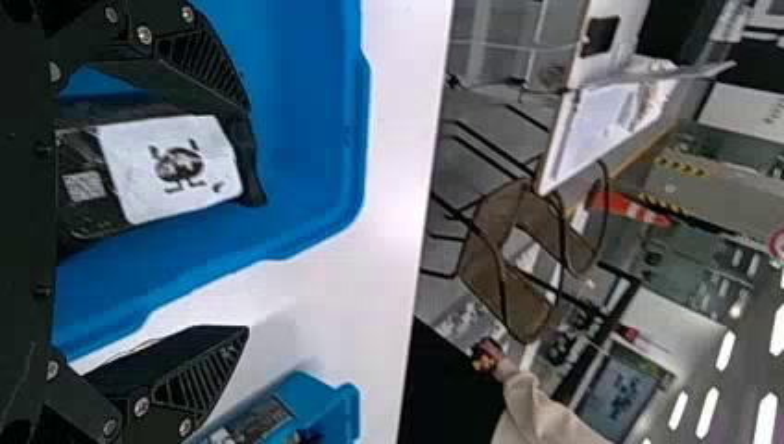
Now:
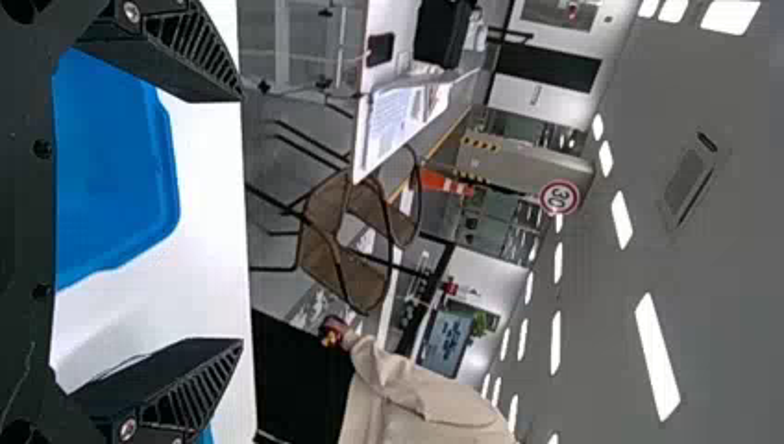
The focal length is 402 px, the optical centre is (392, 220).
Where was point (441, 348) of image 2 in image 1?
[609, 404]
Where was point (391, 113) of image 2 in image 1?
[596, 116]
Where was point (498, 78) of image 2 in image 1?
[719, 89]
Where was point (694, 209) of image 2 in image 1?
out of view
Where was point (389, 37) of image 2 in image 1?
[612, 23]
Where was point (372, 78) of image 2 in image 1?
[584, 71]
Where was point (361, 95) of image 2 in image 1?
[567, 90]
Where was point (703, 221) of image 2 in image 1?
out of view
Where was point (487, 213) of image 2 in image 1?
[675, 250]
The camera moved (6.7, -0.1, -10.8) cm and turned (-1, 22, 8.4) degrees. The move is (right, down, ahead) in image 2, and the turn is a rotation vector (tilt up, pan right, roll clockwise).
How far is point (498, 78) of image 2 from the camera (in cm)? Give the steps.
Match in image 1: (719, 89)
Lens distortion: small
Corrected for the turn = (719, 89) rotated by (1, -22, -8.4) degrees = (500, 78)
Parallax in x = 500 − 498 = 2 px, too small to triangulate
Depth ≈ 935.4 cm
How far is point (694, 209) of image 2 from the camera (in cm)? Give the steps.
Match in image 1: out of view, so can't triangulate
Depth ≈ 340.9 cm
